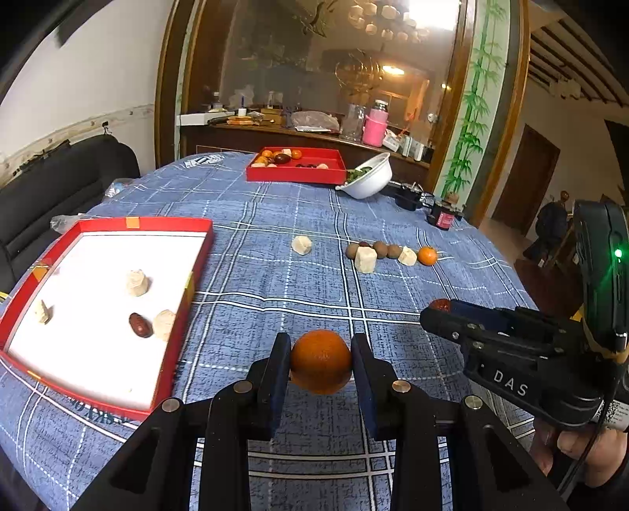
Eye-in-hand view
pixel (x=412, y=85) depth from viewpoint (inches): 27.9
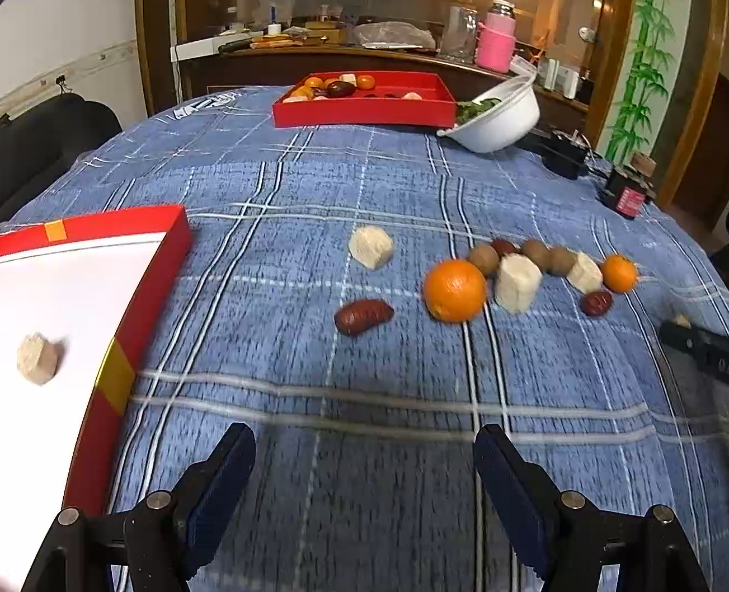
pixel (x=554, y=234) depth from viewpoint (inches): 10.8
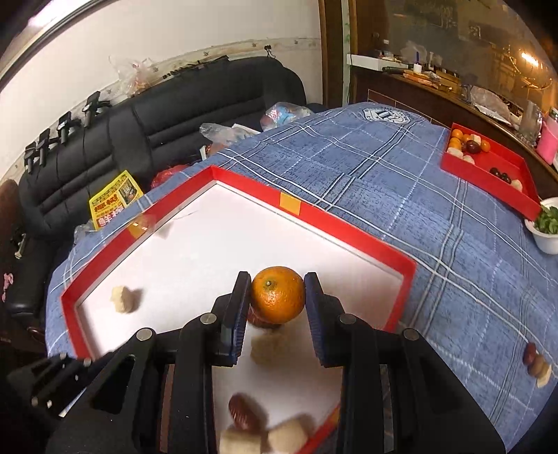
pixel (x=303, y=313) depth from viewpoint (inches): 6.3
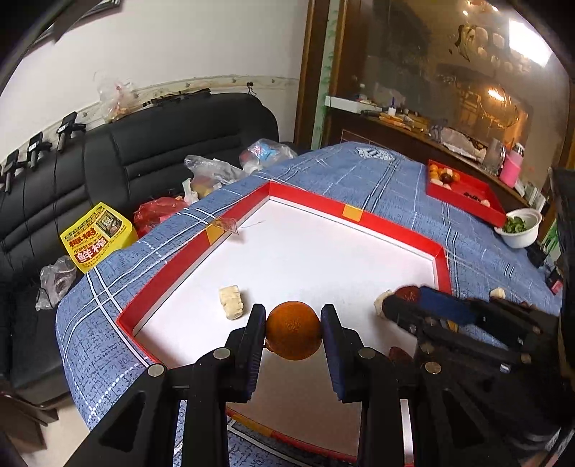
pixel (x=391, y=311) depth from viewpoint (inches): 5.4
